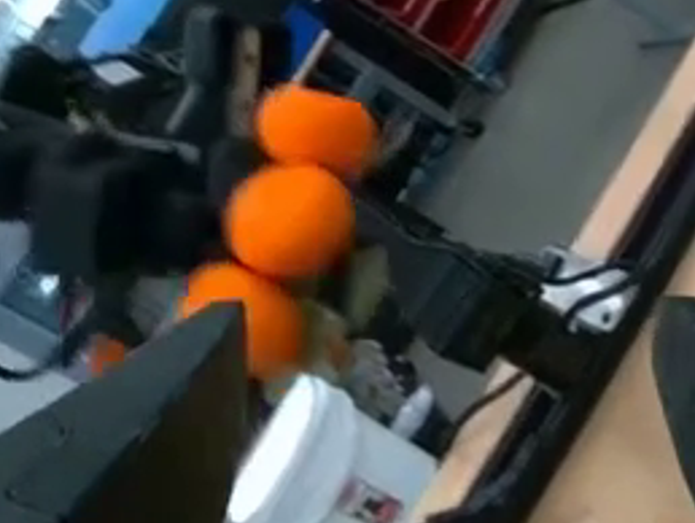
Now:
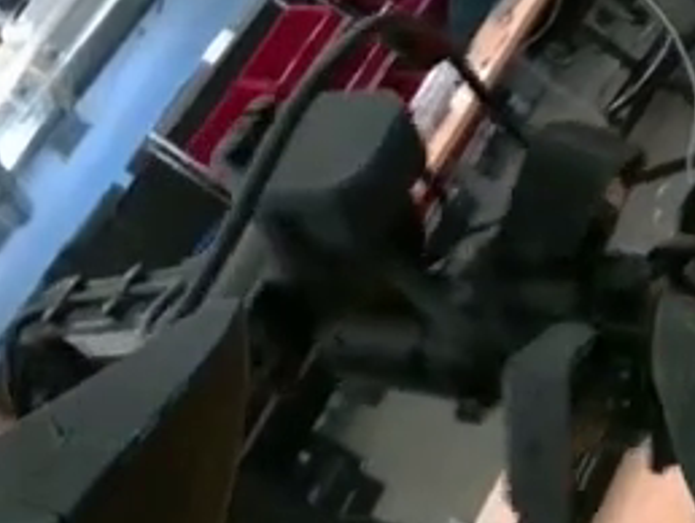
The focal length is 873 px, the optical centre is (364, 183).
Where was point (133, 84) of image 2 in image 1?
out of view
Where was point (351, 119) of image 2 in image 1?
moved
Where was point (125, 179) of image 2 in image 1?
out of view
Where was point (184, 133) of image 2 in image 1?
out of view
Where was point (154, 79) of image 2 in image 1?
out of view
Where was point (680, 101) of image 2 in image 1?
out of view
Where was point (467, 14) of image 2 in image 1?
out of view
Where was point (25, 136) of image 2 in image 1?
out of view
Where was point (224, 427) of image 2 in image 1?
on the gripper
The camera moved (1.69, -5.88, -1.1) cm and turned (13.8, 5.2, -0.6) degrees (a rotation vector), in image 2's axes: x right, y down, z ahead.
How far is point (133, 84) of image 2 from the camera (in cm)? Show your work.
Match in image 1: out of view, so can't triangulate
Depth: about 482.5 cm
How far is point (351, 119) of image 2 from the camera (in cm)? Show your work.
Match in image 1: it moved, so can't triangulate
Depth: about 32.1 cm
